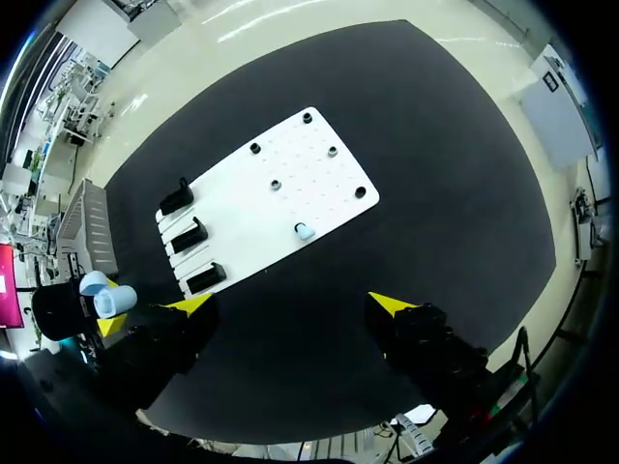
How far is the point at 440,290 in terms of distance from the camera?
0.203 meters

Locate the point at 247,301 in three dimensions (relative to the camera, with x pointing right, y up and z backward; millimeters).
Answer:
(-64, -96, -242)

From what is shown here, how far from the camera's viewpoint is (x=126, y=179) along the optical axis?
0.316 metres

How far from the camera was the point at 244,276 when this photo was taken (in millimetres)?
243

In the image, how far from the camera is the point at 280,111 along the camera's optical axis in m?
0.263

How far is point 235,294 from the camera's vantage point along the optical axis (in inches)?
9.65

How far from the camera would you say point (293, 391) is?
0.217 meters

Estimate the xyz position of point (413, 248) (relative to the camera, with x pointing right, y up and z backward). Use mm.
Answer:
(138, -28, -216)

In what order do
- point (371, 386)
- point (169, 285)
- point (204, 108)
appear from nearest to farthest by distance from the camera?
point (371, 386) → point (169, 285) → point (204, 108)

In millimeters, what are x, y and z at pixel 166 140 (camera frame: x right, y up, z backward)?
(-243, 158, -300)

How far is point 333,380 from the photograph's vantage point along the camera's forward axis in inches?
8.31

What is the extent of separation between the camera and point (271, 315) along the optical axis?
9.25 inches

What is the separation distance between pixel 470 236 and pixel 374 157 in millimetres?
172

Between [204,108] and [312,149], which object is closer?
[312,149]

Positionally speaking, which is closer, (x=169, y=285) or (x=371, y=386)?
(x=371, y=386)

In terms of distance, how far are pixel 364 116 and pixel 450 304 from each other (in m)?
0.278

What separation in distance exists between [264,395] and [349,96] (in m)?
0.460

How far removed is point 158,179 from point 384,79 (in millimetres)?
415

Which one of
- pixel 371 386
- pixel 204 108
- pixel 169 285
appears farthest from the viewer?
pixel 204 108

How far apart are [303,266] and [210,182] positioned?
171 mm

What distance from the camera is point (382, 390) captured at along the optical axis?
197mm

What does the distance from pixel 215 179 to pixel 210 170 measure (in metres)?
0.018

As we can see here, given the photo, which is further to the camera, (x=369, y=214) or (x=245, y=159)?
(x=245, y=159)
